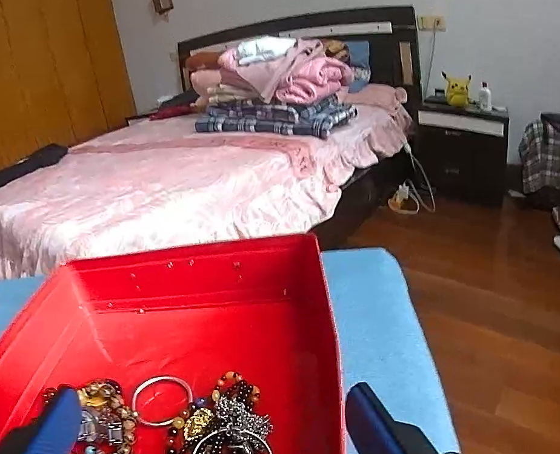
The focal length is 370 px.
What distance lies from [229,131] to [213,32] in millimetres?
1754

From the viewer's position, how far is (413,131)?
1915mm

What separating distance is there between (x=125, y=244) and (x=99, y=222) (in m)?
0.101

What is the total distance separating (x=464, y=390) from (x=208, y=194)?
799 mm

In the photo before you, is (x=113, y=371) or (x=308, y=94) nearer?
(x=113, y=371)

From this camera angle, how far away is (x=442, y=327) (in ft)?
3.298

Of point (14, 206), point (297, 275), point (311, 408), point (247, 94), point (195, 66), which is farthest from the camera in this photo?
point (195, 66)

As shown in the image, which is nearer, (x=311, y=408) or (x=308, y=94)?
(x=311, y=408)

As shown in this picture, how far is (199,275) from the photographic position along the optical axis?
0.333 metres

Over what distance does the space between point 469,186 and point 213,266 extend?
5.821ft

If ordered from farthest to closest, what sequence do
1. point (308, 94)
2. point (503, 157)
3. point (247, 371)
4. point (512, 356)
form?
point (503, 157), point (308, 94), point (512, 356), point (247, 371)

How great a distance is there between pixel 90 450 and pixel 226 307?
18.4 centimetres

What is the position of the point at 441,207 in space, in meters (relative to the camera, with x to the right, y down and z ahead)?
(0.814, -0.119, 1.752)

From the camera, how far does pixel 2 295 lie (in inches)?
16.29

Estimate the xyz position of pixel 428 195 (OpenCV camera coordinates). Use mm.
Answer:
(778, -185, 1845)

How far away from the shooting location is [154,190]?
0.891 metres

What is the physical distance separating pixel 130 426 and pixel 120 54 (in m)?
3.937

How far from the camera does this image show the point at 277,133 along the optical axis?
1.343m

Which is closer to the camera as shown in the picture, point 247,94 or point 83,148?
point 247,94

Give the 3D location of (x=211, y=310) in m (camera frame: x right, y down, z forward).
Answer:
(-0.065, 0.079, 0.342)

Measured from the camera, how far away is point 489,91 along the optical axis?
5.099 ft

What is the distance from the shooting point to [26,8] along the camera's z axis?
7.710ft

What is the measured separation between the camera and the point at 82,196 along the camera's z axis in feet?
3.046
